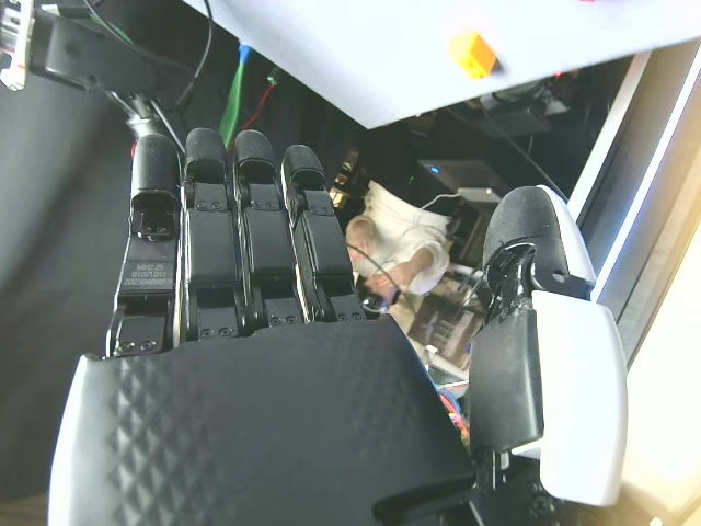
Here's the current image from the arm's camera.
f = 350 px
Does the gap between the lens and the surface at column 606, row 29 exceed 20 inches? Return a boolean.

false

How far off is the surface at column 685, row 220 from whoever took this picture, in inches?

about 14.8 inches

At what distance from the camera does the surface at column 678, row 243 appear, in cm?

about 37.6 centimetres

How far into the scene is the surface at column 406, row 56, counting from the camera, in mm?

about 357 millimetres

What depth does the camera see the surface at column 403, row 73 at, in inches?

about 15.3 inches

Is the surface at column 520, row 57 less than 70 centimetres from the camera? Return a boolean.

true

